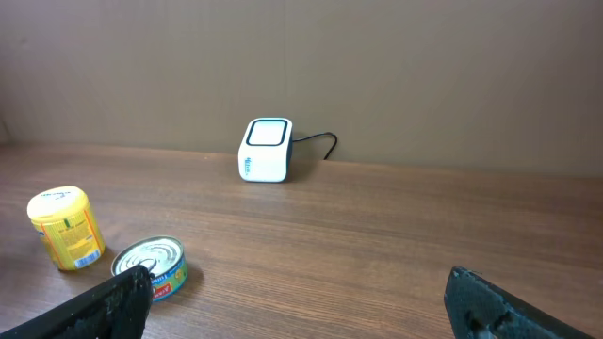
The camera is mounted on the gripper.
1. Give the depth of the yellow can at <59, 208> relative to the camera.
The camera sees the yellow can at <59, 208> at a depth of 0.337m.
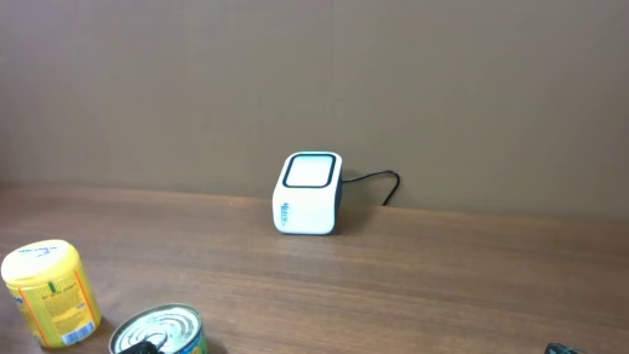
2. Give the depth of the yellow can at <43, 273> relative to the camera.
The camera sees the yellow can at <43, 273> at a depth of 0.336m.
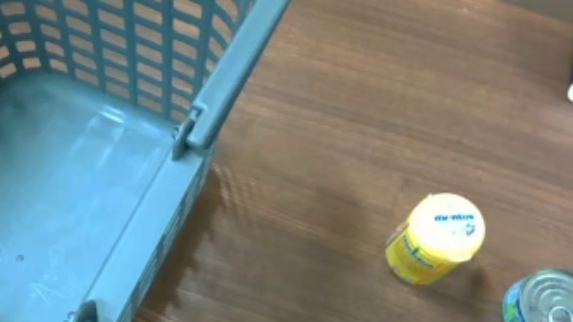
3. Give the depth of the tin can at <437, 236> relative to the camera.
The camera sees the tin can at <437, 236> at a depth of 0.442m.
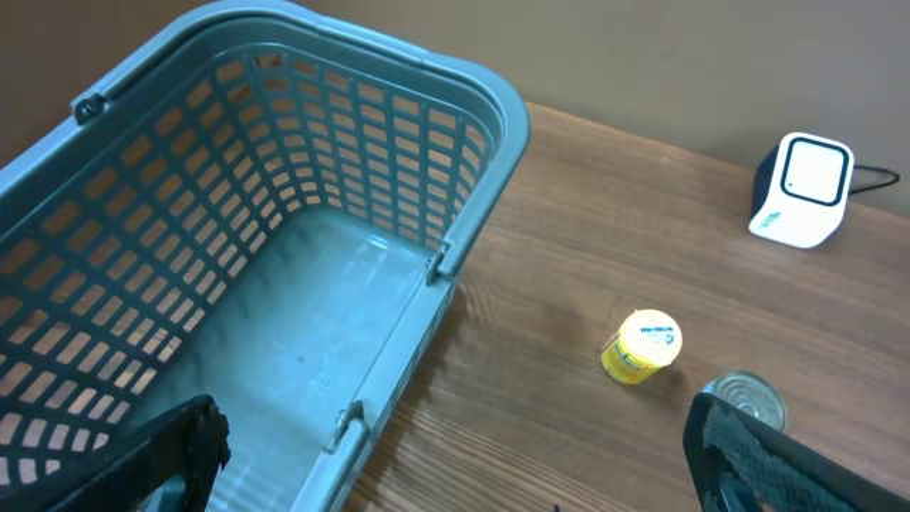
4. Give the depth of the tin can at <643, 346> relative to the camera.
The camera sees the tin can at <643, 346> at a depth of 0.444m.
